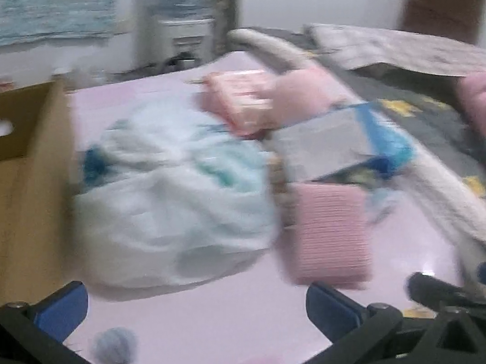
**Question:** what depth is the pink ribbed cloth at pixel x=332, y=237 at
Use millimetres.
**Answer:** 325 millimetres

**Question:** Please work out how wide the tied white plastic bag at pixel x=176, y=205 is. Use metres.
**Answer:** 0.190 metres

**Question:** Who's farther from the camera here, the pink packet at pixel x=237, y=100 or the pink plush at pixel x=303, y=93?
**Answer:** the pink packet

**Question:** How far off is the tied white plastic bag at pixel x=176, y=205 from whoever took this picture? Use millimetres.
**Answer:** 302 millimetres

